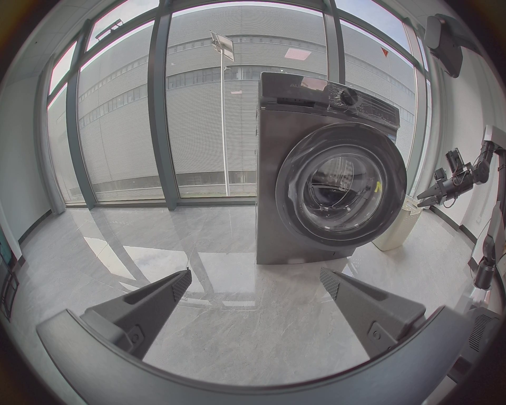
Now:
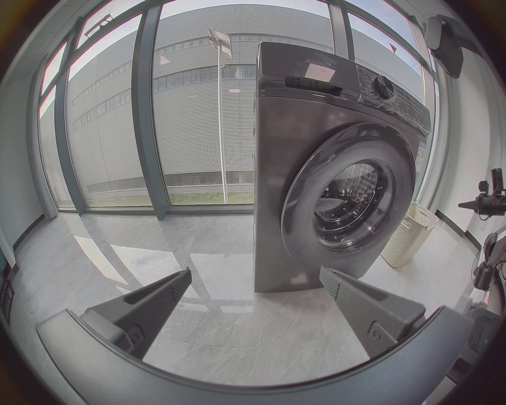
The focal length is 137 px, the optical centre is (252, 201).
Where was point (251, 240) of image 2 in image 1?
[253, 225]
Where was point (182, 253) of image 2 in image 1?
[191, 238]
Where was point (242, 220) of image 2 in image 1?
[246, 209]
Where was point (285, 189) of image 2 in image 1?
[278, 171]
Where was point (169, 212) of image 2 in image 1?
[179, 204]
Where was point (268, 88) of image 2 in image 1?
[266, 105]
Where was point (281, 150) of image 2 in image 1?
[275, 145]
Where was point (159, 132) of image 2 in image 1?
[172, 132]
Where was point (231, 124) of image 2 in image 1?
[233, 124]
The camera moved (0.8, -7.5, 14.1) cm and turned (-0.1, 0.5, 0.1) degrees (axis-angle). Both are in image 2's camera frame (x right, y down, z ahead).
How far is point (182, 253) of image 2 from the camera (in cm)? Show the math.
Match in image 1: (191, 238)
Lens distortion: too large to triangulate
Depth ≈ 75.2 cm
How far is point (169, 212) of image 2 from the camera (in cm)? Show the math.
Match in image 1: (179, 204)
Lens distortion: too large to triangulate
Depth ≈ 111.7 cm
